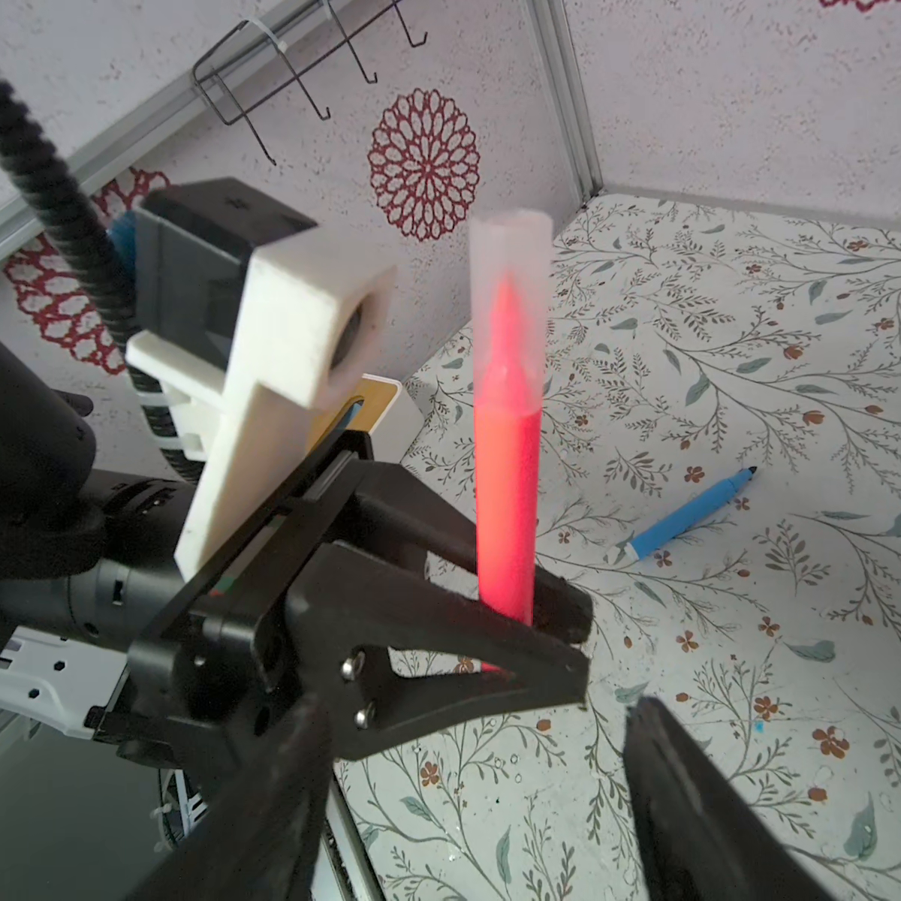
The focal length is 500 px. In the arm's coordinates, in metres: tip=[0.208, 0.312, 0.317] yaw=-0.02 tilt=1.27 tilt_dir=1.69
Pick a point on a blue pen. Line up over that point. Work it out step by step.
Blue pen: at (688, 519)
Where the gripper would land: (696, 883)
Offset right in the picture: about 0.059 m
Offset up in the picture: about 0.209 m
Picture right, in the arm's axes = (cos(yaw), sin(yaw)) = (cos(-0.02), sin(-0.02)) = (1.000, -0.020)
Picture up, in the arm's axes = (-sin(yaw), cos(yaw)) = (0.020, 1.000)
Move = offset right * picture right + offset up * picture up = 0.059 * (1.000, -0.020) + 0.209 * (0.020, 1.000) = (0.063, 0.208) m
New position = tip + move = (0.208, 0.312) + (0.063, 0.208) = (0.271, 0.520) m
Distance to move = sqrt(0.063^2 + 0.208^2) = 0.217 m
Already lined up (within 0.02 m)? 0.217 >= 0.02, so no
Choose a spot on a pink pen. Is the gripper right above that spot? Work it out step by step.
Pink pen: at (506, 500)
Where the gripper would land: (696, 883)
Offset right in the picture: about 0.010 m (as if seen from straight overhead; perspective puts the point's pixel left of the landing spot)
Offset up in the picture: about 0.042 m
Picture right, in the arm's axes = (cos(yaw), sin(yaw)) = (cos(-0.02), sin(-0.02)) = (1.000, -0.020)
Picture up, in the arm's axes = (-sin(yaw), cos(yaw)) = (0.020, 1.000)
Move = offset right * picture right + offset up * picture up = 0.010 * (1.000, -0.020) + 0.042 * (0.020, 1.000) = (0.011, 0.042) m
New position = tip + move = (0.208, 0.312) + (0.011, 0.042) = (0.219, 0.354) m
Distance to move = sqrt(0.011^2 + 0.042^2) = 0.043 m
Lined up (within 0.02 m)? 0.043 >= 0.02, so no
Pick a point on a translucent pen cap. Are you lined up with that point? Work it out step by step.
Translucent pen cap: at (510, 312)
Where the gripper would land: (696, 883)
Offset right in the picture: about 0.027 m (as if seen from straight overhead; perspective puts the point's pixel left of the landing spot)
Offset up in the picture: about 0.054 m
Picture right, in the arm's axes = (cos(yaw), sin(yaw)) = (cos(-0.02), sin(-0.02)) = (1.000, -0.020)
Picture up, in the arm's axes = (-sin(yaw), cos(yaw)) = (0.020, 1.000)
Move = offset right * picture right + offset up * picture up = 0.027 * (1.000, -0.020) + 0.054 * (0.020, 1.000) = (0.028, 0.053) m
New position = tip + move = (0.208, 0.312) + (0.028, 0.053) = (0.236, 0.365) m
Distance to move = sqrt(0.028^2 + 0.053^2) = 0.060 m
Lined up (within 0.02 m)? 0.060 >= 0.02, so no
